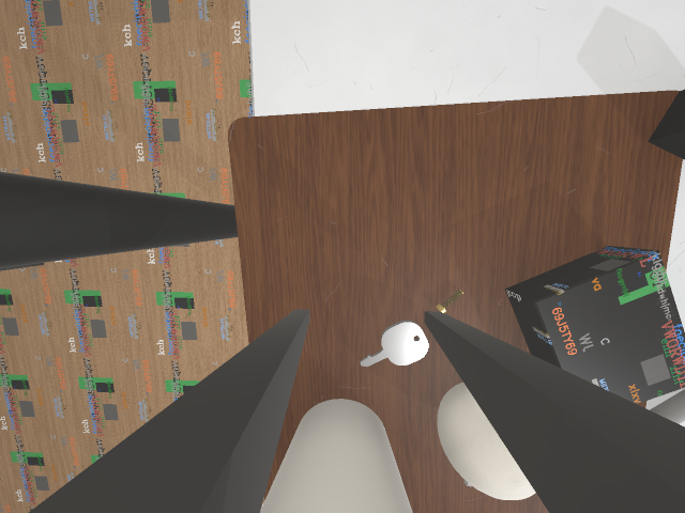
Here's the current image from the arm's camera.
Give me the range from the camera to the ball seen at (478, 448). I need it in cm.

11.5 cm

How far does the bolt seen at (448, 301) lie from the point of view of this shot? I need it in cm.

14.7 cm

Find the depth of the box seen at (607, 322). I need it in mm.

125 mm

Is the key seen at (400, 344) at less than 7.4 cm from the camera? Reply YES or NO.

NO

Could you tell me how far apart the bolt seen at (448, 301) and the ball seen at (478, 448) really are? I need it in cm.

7.2 cm

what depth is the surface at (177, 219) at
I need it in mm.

396 mm

